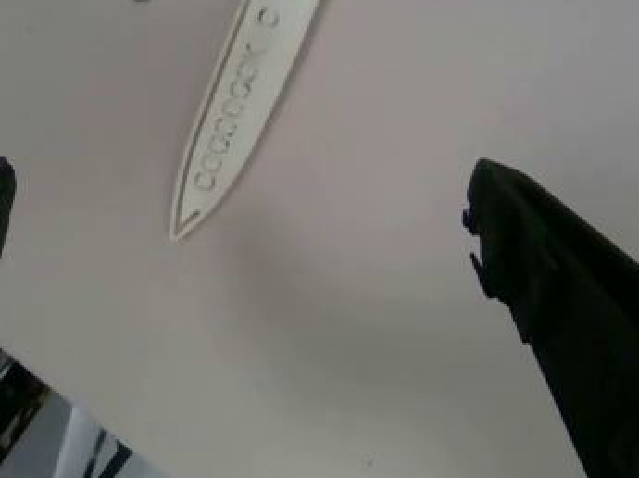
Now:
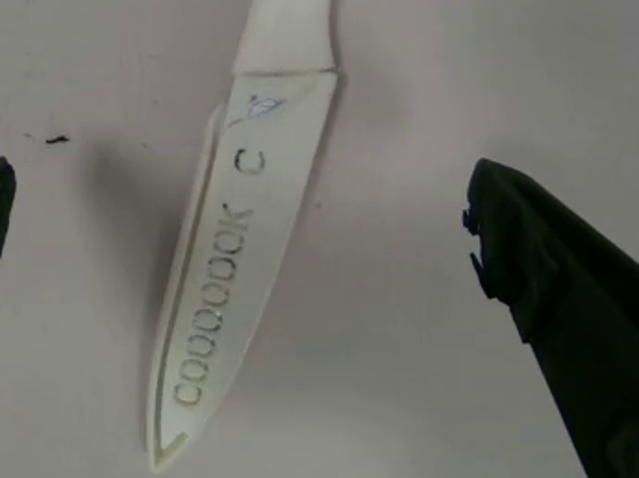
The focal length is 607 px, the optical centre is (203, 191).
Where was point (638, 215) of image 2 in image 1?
[518, 67]
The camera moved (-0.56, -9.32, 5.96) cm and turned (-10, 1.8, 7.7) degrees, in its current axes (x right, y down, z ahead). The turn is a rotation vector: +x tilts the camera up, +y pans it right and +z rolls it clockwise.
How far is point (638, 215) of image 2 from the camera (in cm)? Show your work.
Same point in image 1: (518, 67)
Lens distortion: small
With the camera's turn undone = (518, 67) rotated by (10, -1.8, -7.7) degrees = (484, -88)
Disparity in y = -88 - 215 = -303 px
Pixels from centre = -88 - 191 = -279 px
Depth = (focal length * move down - pixels from centre * move ahead) / disparity = (607 * (-9.32) - (-279) * 5.96) / (-303) = (-5657.24 - (-1662.84)) / (-303) = -3994.4 / (-303) = 13.2 cm
